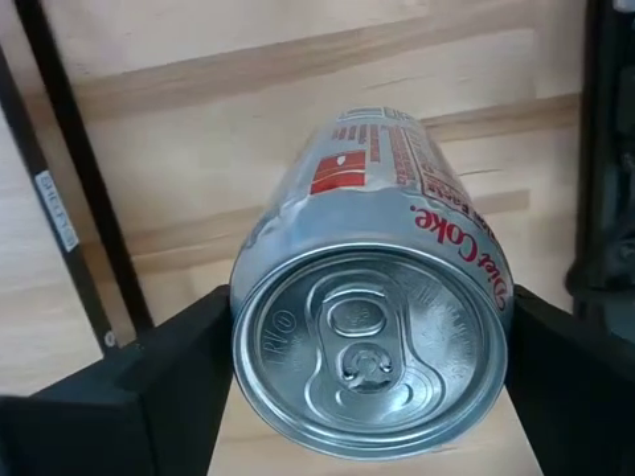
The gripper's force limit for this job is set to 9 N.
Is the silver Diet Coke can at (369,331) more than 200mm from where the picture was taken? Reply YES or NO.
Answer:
NO
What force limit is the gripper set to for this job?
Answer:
The gripper's force limit is set to 9 N.
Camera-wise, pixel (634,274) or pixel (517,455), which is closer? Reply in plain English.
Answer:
Going with pixel (634,274).
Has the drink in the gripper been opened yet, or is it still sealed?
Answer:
It looks still sealed, with its pull tab lying flat.
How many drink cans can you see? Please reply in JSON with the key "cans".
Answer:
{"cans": 1}
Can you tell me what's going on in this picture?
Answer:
A silver Diet Coke can is held between two dark gripper fingers above a light wooden surface, with black objects at the left and right edges.
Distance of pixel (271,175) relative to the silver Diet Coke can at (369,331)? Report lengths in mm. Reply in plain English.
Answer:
Just about 143mm.
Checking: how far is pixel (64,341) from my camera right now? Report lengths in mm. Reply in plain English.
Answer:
About 238mm from the camera.
